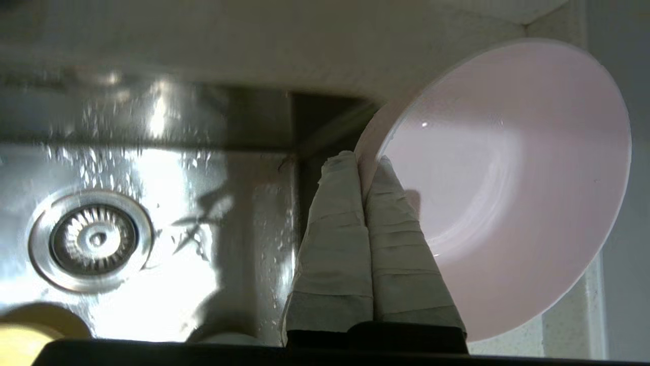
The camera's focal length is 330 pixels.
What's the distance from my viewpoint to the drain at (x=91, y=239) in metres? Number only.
0.370
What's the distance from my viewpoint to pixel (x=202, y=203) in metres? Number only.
0.414
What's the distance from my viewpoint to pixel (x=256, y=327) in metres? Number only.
0.428
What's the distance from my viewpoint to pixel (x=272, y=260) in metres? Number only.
0.438
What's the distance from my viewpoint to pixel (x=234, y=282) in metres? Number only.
0.420
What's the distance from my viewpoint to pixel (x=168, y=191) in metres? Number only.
0.400
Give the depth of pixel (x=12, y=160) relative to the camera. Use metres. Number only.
0.344
